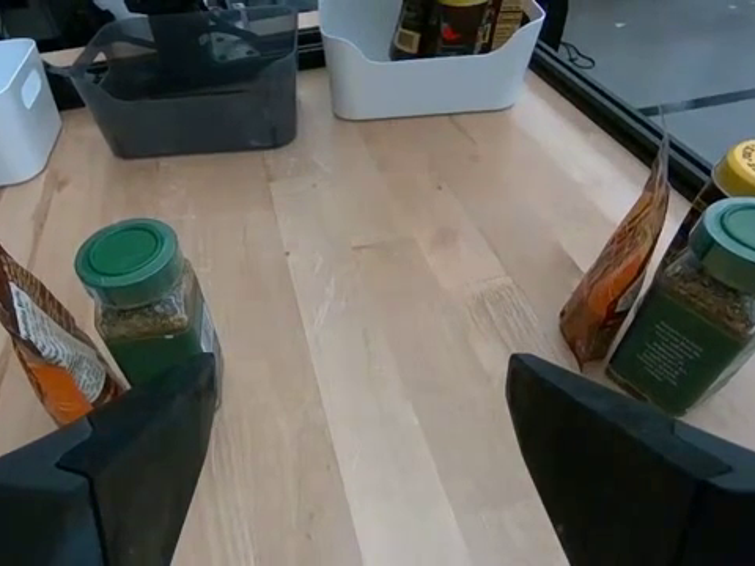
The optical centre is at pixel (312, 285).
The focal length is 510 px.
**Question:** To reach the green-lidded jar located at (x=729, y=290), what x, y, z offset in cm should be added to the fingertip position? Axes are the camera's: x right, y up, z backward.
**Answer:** [15.7, 1.6, -9.6]

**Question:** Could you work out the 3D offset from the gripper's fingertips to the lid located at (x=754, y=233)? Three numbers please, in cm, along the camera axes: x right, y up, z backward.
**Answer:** [16.4, 3.9, -9.1]

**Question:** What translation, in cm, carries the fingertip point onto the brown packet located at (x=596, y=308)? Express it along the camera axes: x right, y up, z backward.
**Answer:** [13.5, 0.6, -15.4]

